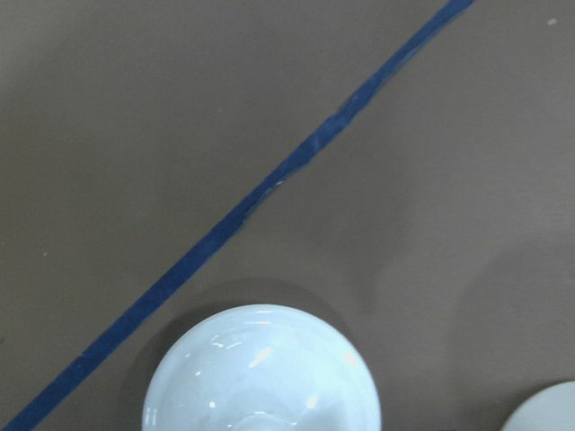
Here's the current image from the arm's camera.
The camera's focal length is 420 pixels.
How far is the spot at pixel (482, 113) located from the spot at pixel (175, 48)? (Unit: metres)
I'd say 0.149 m.
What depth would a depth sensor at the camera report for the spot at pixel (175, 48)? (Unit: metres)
About 0.195 m.
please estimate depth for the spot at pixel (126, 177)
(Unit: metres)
Depth: 0.196 m.
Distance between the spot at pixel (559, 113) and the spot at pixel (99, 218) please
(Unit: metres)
Close to 0.227 m.
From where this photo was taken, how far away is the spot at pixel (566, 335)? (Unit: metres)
Maybe 0.200 m.
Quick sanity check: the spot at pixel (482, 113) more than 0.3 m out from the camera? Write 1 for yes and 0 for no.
0
